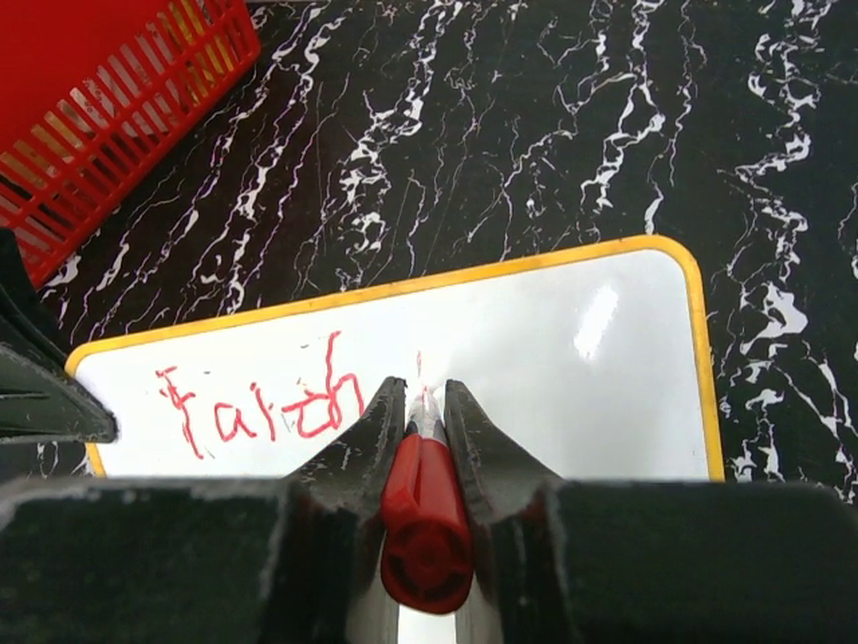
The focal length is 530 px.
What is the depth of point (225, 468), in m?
0.256
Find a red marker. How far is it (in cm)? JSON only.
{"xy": [426, 557], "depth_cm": 7.5}
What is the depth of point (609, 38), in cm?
50.0
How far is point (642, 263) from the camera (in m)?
0.210
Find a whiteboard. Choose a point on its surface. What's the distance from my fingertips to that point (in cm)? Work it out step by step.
Where the fingertips would meet: pixel (428, 396), depth ≈ 14.9 cm
Whiteboard: pixel (579, 348), depth ≈ 22.0 cm
Forward = object depth - fingertip depth = 22.0 - 14.9 = 7.1 cm
Right of the fingertips ≈ 6.3 cm
Down from the fingertips ≈ -1.1 cm
Distance = √(forward² + right² + down²) = √(7.1² + 6.3² + (-1.1)²) = 9.6 cm
